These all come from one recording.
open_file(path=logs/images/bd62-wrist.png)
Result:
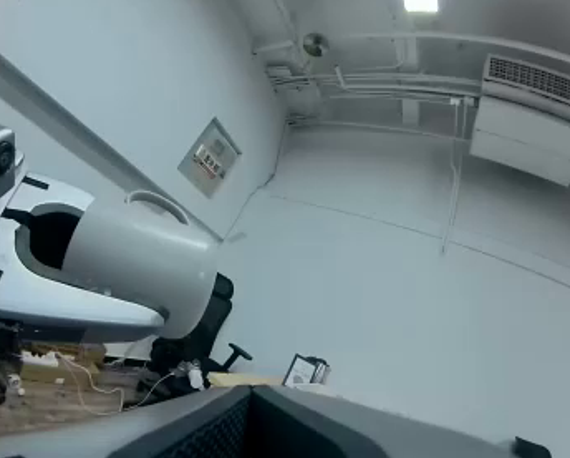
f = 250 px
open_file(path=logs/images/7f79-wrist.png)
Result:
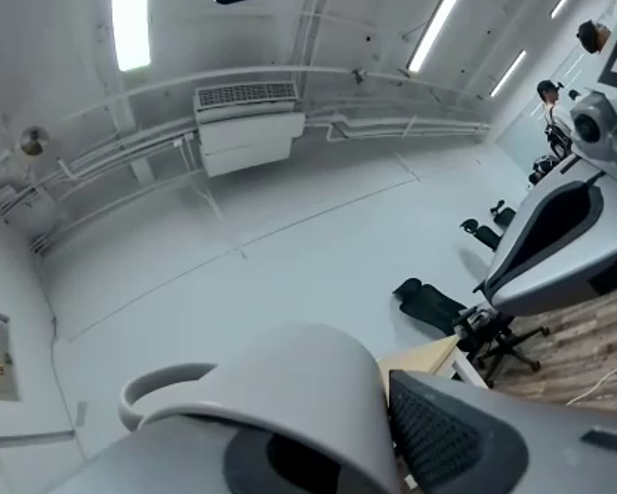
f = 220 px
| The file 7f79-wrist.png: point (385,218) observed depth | 2.28 meters |
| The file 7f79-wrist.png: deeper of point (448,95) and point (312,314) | Point (448,95) |
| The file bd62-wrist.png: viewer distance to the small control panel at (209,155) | 1.91 meters |
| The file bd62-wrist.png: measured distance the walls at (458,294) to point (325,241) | 1.02 meters |
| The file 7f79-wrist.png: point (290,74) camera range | 2.05 meters |
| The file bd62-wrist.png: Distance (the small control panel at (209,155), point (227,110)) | 0.41 meters |
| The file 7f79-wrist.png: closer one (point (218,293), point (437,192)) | Point (218,293) |
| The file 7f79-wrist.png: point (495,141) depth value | 3.95 meters |
